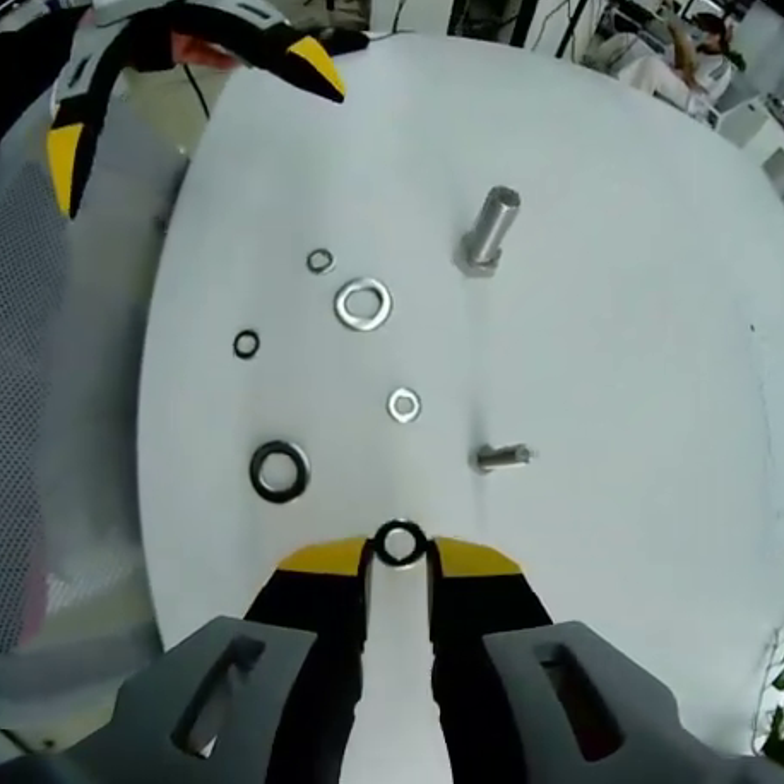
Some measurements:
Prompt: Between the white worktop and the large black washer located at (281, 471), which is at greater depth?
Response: the white worktop

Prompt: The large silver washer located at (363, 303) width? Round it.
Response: 0.04 m

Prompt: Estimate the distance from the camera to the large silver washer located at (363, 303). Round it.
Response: 0.22 m

